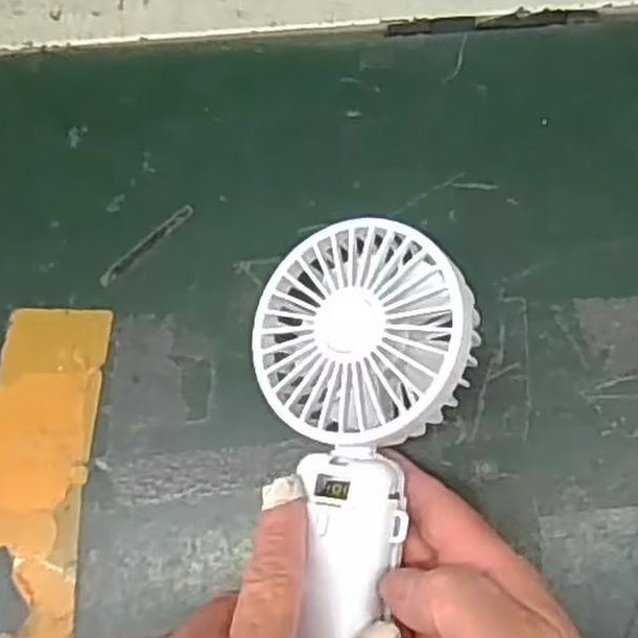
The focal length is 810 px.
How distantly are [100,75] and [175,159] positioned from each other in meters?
0.06

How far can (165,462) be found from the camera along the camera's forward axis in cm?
36.7

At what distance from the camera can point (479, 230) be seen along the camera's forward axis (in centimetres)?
36.6

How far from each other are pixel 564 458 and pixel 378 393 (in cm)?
9.6

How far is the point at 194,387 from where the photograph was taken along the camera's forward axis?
37.1 centimetres

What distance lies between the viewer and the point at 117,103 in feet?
1.32

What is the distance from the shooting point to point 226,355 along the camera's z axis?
371 mm

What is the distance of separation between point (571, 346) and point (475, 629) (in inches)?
5.64

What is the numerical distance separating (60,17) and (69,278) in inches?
5.13

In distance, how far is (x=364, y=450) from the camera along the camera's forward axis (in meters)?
0.32

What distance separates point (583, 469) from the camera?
0.34m

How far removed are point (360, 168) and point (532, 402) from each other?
136mm

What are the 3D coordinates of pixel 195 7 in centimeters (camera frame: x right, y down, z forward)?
(-5.8, -15.3, 39.9)

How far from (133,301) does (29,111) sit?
10.8cm

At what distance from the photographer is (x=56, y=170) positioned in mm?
398

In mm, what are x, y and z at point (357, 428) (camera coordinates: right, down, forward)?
(16, 40, 306)

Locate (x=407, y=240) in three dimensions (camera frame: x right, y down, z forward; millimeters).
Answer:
(36, -31, 313)

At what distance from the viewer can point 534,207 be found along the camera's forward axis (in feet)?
1.19
